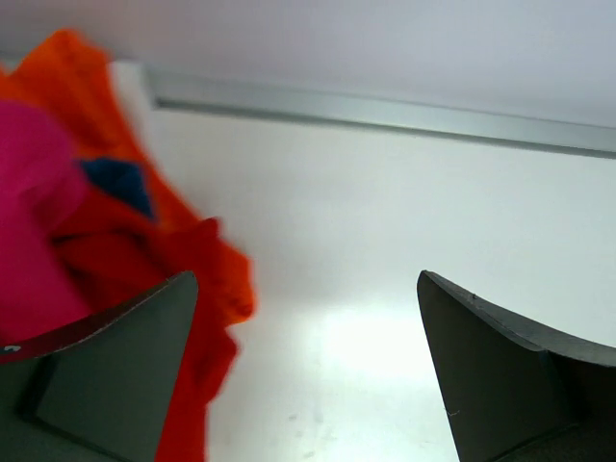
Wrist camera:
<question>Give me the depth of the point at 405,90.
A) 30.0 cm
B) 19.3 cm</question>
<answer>A) 30.0 cm</answer>
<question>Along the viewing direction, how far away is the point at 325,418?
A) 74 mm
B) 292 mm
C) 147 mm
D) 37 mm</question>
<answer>B) 292 mm</answer>
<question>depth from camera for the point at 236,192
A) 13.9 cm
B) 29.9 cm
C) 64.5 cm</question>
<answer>B) 29.9 cm</answer>
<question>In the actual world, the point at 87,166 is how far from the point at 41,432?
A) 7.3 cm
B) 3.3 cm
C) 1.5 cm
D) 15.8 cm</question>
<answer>D) 15.8 cm</answer>
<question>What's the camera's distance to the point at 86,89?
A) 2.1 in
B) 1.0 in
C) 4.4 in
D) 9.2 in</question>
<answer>D) 9.2 in</answer>
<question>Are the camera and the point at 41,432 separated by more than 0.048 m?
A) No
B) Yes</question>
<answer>B) Yes</answer>
